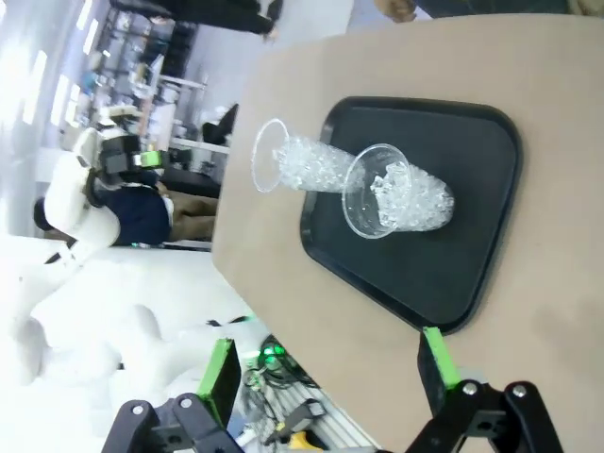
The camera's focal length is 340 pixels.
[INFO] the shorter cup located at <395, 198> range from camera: 31.8cm
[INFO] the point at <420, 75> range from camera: 41.4cm
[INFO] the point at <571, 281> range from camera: 23.9cm
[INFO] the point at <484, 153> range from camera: 33.3cm
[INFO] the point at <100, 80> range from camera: 364.1cm
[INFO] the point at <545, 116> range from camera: 26.2cm
